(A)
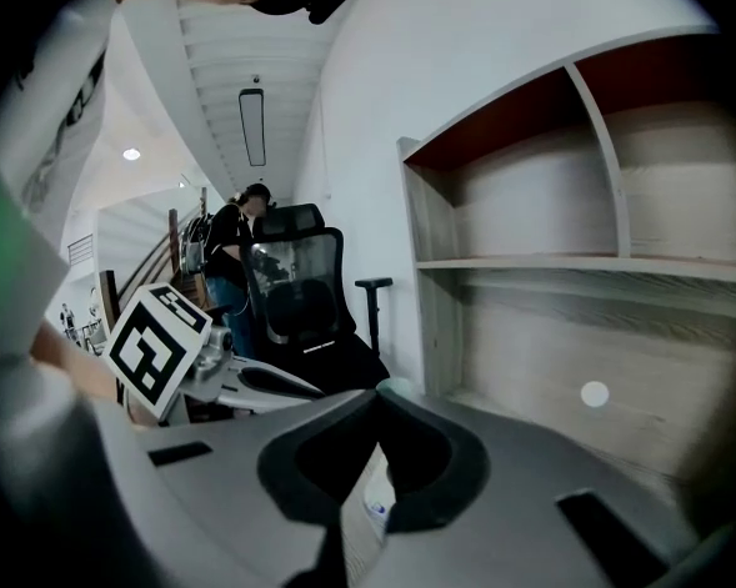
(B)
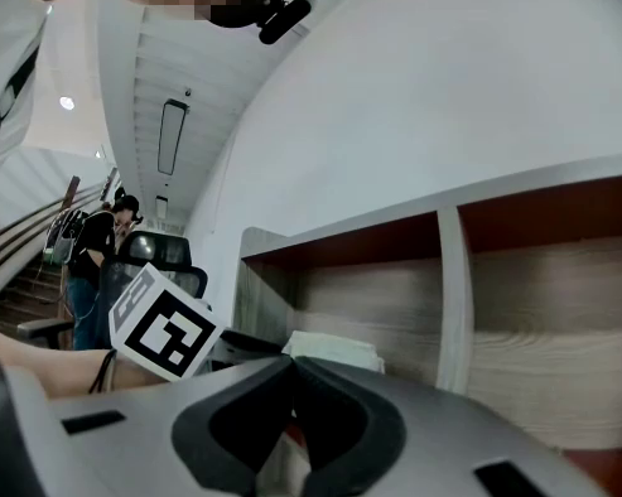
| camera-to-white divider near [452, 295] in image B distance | 8.6 cm. |
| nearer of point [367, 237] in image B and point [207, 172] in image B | Point [367, 237] in image B. |
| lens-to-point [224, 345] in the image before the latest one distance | 15.3 cm. |
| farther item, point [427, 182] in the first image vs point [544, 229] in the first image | Point [427, 182] in the first image. |
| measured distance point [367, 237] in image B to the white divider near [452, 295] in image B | 8.7 cm. |
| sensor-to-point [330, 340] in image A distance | 90.1 cm. |
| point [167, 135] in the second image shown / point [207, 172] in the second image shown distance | 107.7 cm. |
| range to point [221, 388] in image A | 11.6 cm. |
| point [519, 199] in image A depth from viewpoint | 25.3 cm. |
